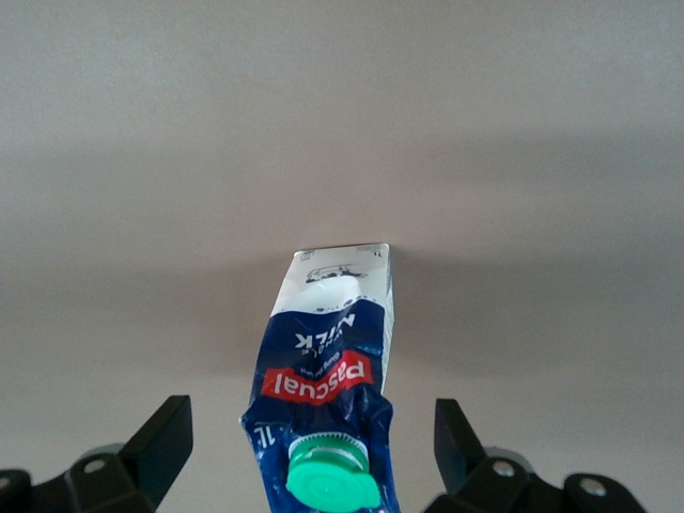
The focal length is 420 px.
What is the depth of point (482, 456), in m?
0.114
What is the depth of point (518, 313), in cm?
33.6
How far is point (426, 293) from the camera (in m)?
0.334
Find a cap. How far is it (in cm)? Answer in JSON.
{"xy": [332, 477], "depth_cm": 14.7}
